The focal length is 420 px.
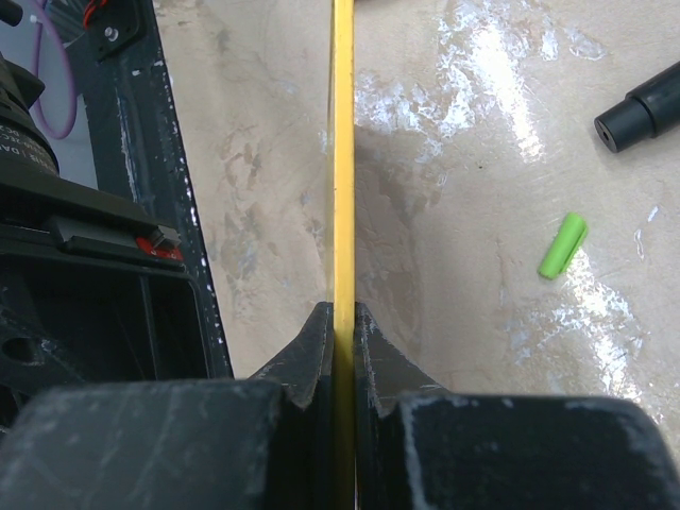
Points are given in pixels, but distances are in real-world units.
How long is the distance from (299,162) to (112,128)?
22.9 cm

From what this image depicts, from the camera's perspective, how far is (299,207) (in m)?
0.341

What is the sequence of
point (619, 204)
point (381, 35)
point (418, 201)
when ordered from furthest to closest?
1. point (381, 35)
2. point (418, 201)
3. point (619, 204)

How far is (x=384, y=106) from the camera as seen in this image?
1.043 ft

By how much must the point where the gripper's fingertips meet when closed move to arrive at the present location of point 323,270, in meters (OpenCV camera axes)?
(-0.018, -0.011, 0.179)

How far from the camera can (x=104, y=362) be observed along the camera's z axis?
4.49 inches

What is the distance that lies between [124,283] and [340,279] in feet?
0.224

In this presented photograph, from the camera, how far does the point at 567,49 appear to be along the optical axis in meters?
0.270

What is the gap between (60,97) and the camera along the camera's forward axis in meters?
0.467

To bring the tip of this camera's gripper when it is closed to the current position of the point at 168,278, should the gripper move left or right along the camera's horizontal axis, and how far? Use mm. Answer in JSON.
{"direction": "left", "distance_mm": 60}

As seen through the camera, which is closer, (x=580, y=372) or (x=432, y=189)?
(x=580, y=372)

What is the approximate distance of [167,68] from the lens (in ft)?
1.352

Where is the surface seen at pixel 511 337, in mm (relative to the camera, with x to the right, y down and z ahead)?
(106, 49, 271)

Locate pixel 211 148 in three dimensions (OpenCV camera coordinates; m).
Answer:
(-0.125, -0.104, 0.382)

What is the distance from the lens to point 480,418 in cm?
3.2

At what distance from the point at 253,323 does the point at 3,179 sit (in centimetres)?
26.0

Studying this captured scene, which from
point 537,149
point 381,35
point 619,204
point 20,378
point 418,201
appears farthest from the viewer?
point 381,35

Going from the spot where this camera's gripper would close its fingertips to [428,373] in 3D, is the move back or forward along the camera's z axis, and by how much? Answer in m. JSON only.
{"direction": "forward", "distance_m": 0.141}

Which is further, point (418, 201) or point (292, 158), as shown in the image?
point (292, 158)

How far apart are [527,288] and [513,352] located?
42 millimetres

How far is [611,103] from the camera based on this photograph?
25.8cm

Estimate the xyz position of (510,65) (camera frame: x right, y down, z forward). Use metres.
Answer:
(0.111, -0.135, 0.284)

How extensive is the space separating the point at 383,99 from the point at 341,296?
248 millimetres

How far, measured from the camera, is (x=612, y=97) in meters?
0.258

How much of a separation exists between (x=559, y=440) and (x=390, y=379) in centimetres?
5.1

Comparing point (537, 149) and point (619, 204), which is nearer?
point (619, 204)

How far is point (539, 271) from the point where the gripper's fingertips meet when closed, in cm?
16.6
